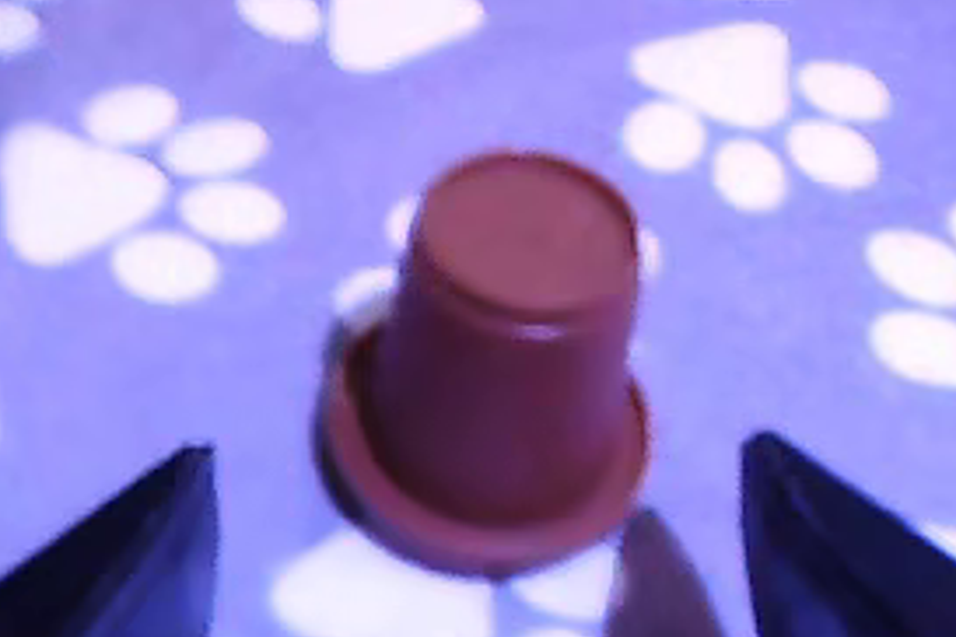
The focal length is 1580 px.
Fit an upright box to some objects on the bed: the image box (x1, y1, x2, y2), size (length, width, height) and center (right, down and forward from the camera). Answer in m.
small terracotta pot: [322, 150, 648, 574], [0.026, 0.024, 0.031], [0.001, 0.005, 0.143] m

